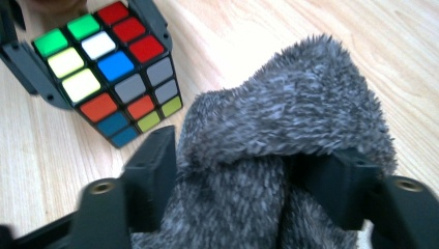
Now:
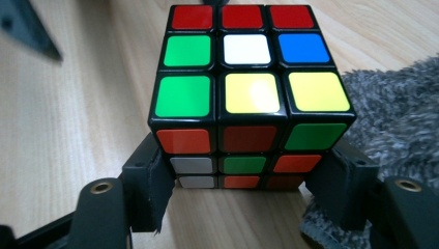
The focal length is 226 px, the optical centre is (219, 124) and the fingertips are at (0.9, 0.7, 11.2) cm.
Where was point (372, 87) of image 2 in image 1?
[212, 107]
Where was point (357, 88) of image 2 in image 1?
[202, 109]
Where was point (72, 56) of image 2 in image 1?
out of view
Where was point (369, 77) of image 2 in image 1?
[211, 98]
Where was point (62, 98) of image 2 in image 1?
out of view
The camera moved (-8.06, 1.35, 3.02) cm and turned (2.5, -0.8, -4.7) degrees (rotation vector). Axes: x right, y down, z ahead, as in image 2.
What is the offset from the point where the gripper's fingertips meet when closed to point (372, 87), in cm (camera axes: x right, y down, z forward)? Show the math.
Match in image 1: (212, 107)
Lens distortion: small
With the camera's turn undone = (212, 107) rotated by (-2.5, 0.8, 4.7) degrees = (216, 116)
Shift in x = 216 − 372 = -156 px
Pixels from centre = 216 − 219 = -3 px
Depth = (focal length × move right − pixels from centre × move ahead) / shift = (226 × (-8.06) − (-3) × 3.02) / (-156) = (-1821.56 − (-9.06)) / (-156) = -1812.5 / (-156) = 11.6 cm
Right of the camera = (x − centre x) × depth / focal length = (372 − 219) × 11.6 / 226 = 7.9 cm
Down from the camera = (y − centre y) × depth / focal length = (87 − 124) × 11.6 / 226 = -1.9 cm
Offset = (right, down, depth) − fingertips = (7.9, -1.9, 11.6) − (0.9, 0.7, 11.2) = (7.0, -2.6, 0.4) cm
Would closing now pinch that exact spot? no
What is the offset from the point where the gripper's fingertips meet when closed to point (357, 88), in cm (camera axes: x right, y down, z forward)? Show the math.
Match in image 1: (202, 109)
Lens distortion: small
With the camera's turn undone = (202, 109) rotated by (-2.5, 0.8, 4.7) degrees = (206, 118)
Shift in x = 206 − 357 = -151 px
Pixels from centre = 206 − 219 = -13 px
Depth = (focal length × move right − pixels from centre × move ahead) / shift = (226 × (-8.06) − (-13) × 3.02) / (-151) = (-1821.56 − (-39.26)) / (-151) = -1782.3 / (-151) = 11.8 cm
Right of the camera = (x − centre x) × depth / focal length = (357 − 219) × 11.8 / 226 = 7.2 cm
Down from the camera = (y − centre y) × depth / focal length = (88 − 124) × 11.8 / 226 = -1.9 cm
Offset = (right, down, depth) − fingertips = (7.2, -1.9, 11.8) − (0.9, 0.7, 11.2) = (6.3, -2.6, 0.6) cm
Would closing now pinch that exact spot? no
